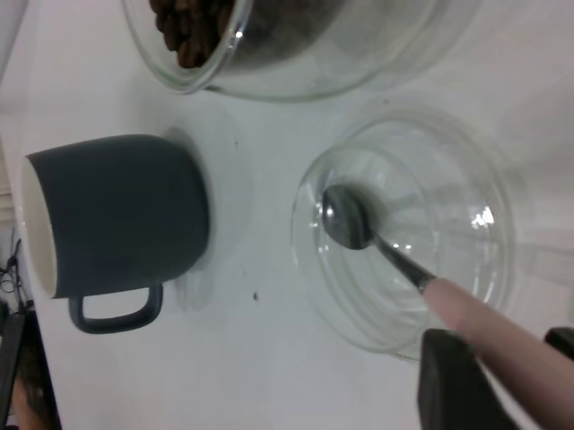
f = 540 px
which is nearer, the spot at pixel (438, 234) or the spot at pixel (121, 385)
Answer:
The spot at pixel (438, 234) sits closer.
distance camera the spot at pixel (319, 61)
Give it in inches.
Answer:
It's about 8.9 inches away.
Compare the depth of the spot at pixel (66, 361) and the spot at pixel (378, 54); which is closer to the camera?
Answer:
I'd say the spot at pixel (378, 54).
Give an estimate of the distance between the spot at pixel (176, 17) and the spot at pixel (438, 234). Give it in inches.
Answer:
Around 4.4 inches.
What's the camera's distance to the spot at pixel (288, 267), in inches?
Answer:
Around 10.6 inches.
